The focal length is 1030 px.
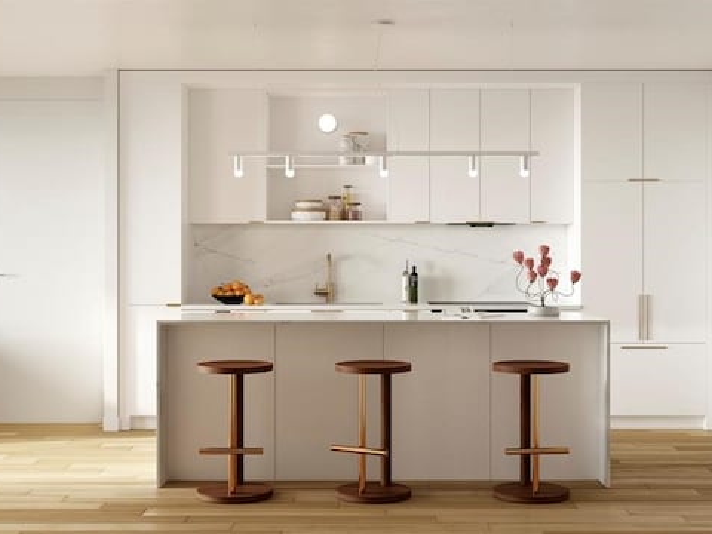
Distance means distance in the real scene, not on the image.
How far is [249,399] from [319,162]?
276 cm

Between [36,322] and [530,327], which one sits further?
[36,322]

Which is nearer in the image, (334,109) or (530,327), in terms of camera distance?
(530,327)

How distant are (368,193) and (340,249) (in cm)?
51

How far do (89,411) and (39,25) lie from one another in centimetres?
307

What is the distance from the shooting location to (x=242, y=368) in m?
5.34

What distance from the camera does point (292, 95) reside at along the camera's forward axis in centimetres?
808

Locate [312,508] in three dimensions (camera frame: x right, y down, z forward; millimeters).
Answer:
(-222, 1227, 5254)

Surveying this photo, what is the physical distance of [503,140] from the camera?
25.7 feet

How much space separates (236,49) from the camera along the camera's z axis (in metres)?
7.02

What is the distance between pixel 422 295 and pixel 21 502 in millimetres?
3637

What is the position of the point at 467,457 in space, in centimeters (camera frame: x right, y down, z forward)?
(64, 108, 585)

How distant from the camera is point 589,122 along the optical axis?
7.64 metres

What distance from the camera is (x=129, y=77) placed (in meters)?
7.70

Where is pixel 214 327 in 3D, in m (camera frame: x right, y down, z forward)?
(-0.82, 0.35, 5.96)

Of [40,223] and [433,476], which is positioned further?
[40,223]

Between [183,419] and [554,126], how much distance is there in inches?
146

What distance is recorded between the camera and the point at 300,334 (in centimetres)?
590

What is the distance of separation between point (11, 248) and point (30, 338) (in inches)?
28.1

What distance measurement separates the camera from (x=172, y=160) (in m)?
7.68

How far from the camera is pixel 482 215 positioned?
7864 mm
